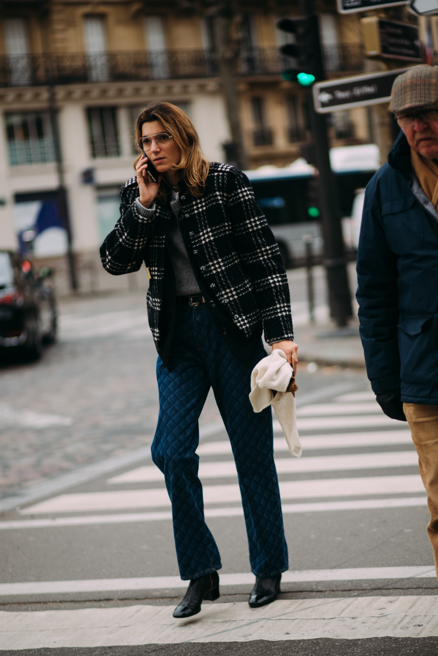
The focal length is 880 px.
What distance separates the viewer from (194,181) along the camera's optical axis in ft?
10.9

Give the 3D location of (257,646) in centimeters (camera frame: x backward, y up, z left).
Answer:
(-309, -113, -14)

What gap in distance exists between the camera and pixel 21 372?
39.4 feet

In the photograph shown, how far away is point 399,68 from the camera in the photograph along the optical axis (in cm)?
769

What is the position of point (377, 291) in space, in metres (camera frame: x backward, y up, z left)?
(-2.89, 0.12, -0.52)

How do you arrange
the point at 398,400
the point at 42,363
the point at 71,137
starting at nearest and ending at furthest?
the point at 398,400 → the point at 42,363 → the point at 71,137

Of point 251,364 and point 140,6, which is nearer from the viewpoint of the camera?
point 251,364

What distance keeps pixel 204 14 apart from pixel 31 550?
74.4ft

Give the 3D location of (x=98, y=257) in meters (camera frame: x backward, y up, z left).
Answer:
(-40.59, 3.25, 5.56)

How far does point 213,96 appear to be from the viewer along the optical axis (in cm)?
4122

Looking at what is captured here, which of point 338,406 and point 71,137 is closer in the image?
point 338,406

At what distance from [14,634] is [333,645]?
1286mm

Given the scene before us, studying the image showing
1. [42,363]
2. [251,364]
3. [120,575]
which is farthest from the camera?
[42,363]

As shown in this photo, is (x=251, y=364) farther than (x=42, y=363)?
No

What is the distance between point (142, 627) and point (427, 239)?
1.86 meters

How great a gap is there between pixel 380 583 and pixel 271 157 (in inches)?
1629

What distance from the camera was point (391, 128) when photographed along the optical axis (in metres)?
10.2

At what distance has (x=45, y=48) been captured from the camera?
38.6m

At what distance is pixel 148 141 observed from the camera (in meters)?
3.36

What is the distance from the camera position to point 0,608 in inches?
151

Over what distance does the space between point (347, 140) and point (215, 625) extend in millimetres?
45434

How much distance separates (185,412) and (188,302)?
43cm

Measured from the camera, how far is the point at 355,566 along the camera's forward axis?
153 inches
